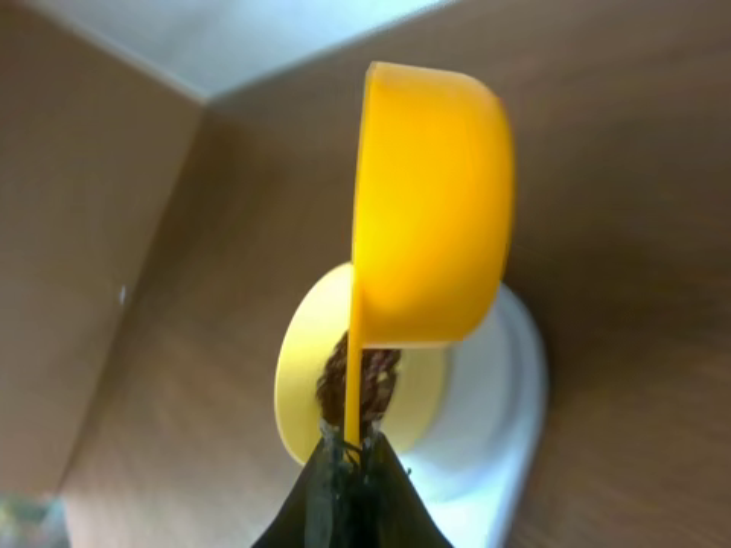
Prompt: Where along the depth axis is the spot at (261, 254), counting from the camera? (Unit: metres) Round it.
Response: 0.59 m or so.

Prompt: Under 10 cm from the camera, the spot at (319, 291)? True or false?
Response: false

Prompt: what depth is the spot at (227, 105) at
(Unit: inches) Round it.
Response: Around 35 in.

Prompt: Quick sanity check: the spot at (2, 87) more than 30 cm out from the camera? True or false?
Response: true

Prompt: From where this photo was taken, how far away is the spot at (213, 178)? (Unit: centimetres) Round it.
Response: About 81 cm.

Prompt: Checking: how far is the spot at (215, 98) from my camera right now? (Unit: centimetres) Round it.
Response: The spot at (215, 98) sits about 96 cm away.

